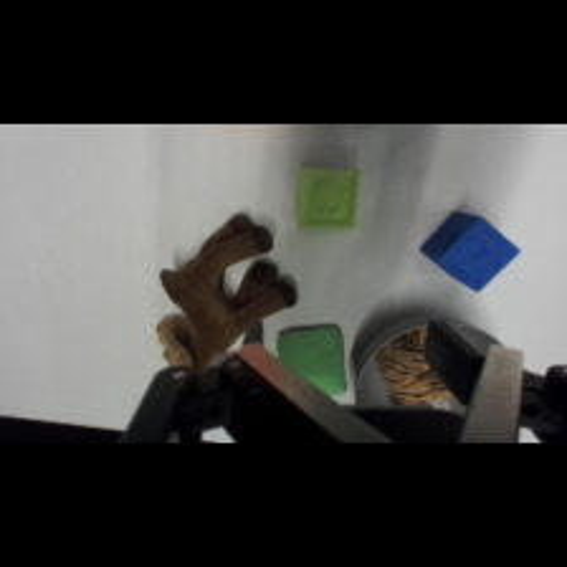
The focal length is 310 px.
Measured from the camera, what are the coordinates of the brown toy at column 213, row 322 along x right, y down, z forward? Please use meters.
(-0.078, 0.039, 0.336)
